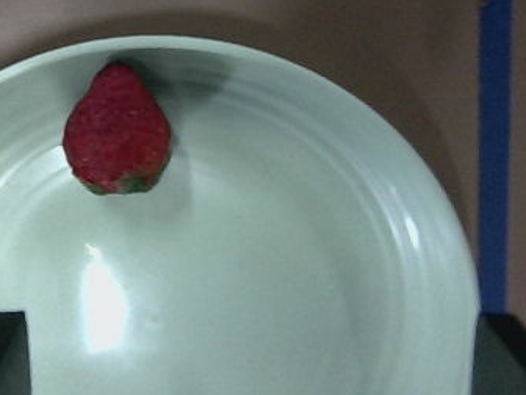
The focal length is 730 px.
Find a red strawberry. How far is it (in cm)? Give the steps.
Position in the image: (116, 135)
Opposite edges: (87, 186), (149, 93)
Span in pixels = sqrt((149 - 87)^2 + (186 - 93)^2) = 112 px
Real span ≈ 3.1 cm
Distance = focal length * real span / span in pixels = 730 * 3.1 / 112 = 20.2 cm
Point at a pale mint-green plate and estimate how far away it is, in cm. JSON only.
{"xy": [266, 311], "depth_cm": 24.0}
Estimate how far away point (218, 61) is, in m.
0.21
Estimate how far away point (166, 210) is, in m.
0.23
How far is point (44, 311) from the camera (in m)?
0.24
